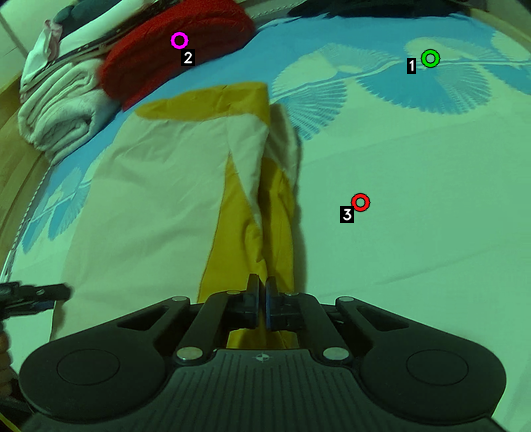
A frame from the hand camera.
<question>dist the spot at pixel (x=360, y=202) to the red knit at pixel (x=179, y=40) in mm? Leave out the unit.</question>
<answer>774</answer>
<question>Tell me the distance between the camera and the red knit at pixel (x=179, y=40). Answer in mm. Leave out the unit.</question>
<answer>604</answer>
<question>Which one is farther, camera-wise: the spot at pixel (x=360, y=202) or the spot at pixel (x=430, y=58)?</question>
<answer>spot at pixel (x=430, y=58)</answer>
